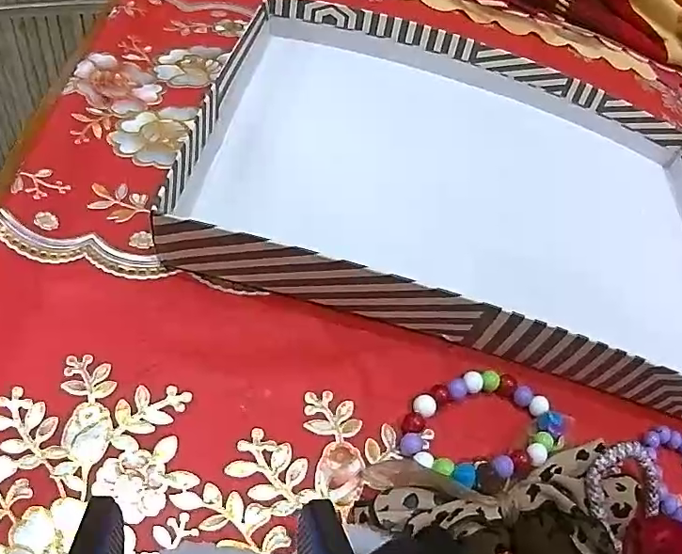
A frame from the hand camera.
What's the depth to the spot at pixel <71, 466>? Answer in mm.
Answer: roughly 198 mm
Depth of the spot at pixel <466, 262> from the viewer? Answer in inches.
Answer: roughly 11.7 in
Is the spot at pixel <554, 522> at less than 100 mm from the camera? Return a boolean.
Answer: false
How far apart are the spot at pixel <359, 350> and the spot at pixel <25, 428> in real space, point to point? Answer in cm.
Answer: roughly 14.7 cm
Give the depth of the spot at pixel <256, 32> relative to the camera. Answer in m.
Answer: roughly 0.358 m
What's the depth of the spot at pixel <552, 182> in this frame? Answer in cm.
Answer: roughly 35.4 cm
